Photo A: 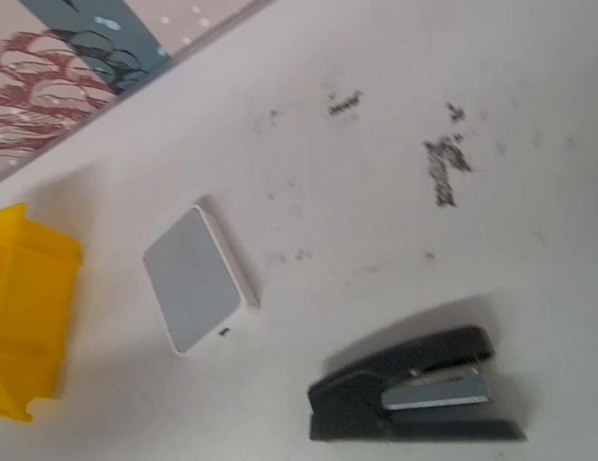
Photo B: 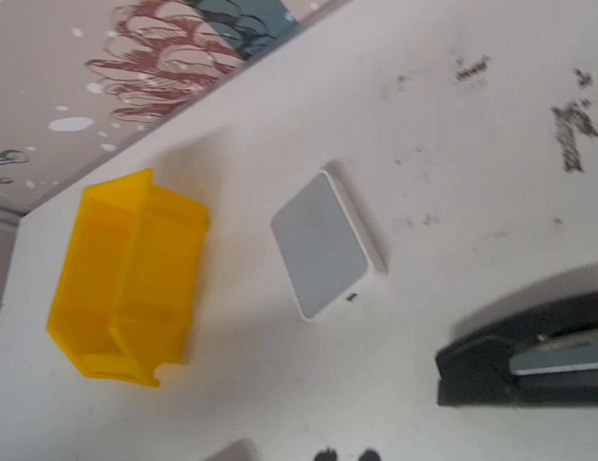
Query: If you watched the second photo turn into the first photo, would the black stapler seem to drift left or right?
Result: left
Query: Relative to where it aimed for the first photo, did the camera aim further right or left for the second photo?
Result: left
